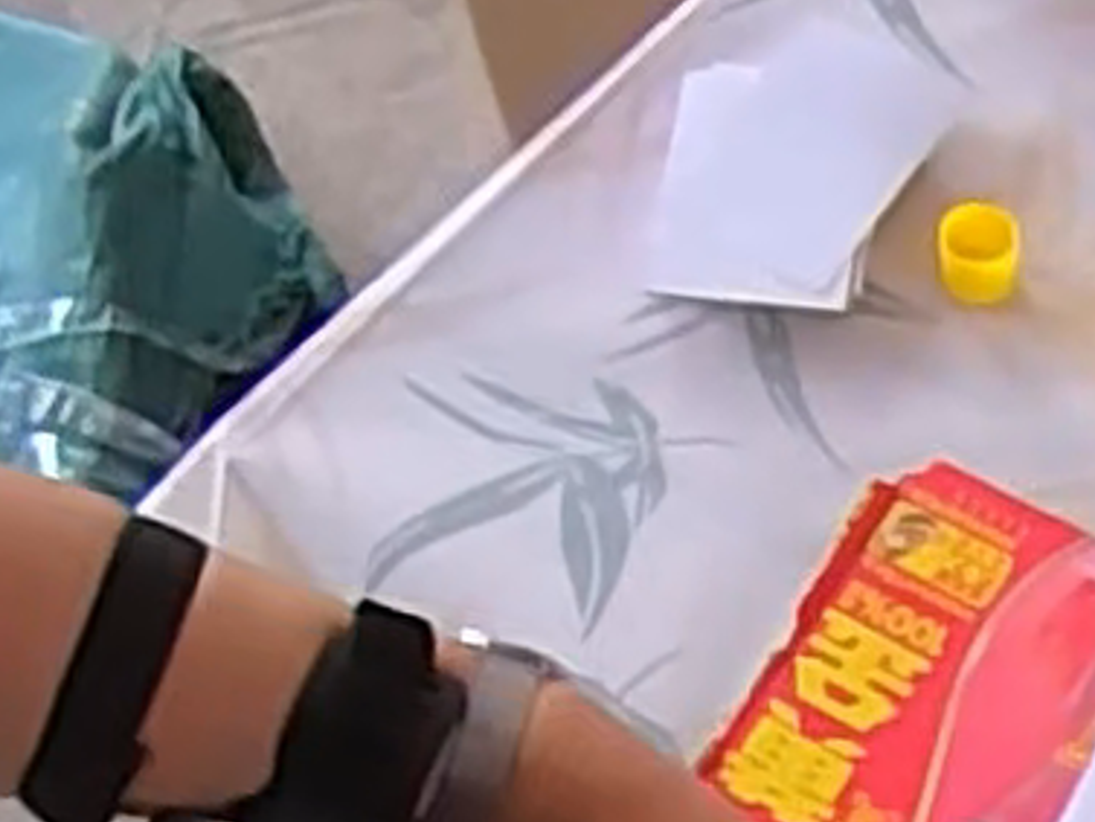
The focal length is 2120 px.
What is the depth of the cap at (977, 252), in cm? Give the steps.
Edge pixels: (977, 199), (977, 307)
True size ≈ 4.2 cm
Size in pixels = 307 − 199 = 108 px
Distance = focal length × true size / size in pixels = 2120 × 4.2 / 108 = 82.4 cm
